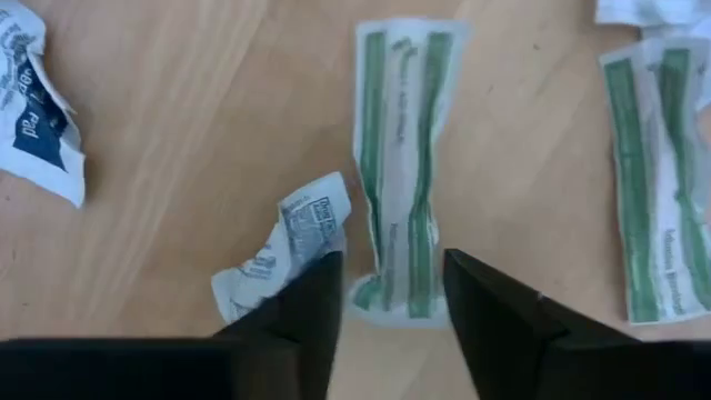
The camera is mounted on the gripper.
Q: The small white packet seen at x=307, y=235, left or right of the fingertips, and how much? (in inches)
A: Looks like 1.0 in to the left.
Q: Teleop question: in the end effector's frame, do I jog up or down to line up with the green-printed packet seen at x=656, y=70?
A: Shift up.
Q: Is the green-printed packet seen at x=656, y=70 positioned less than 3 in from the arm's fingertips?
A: No
